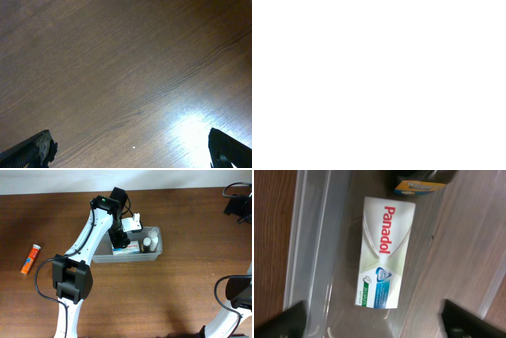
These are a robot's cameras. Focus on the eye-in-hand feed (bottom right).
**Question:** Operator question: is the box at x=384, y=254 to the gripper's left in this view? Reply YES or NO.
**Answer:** NO.

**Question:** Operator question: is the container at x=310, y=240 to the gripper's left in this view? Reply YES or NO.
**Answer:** YES.

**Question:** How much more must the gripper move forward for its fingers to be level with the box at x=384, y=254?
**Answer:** About 7.6 centimetres.

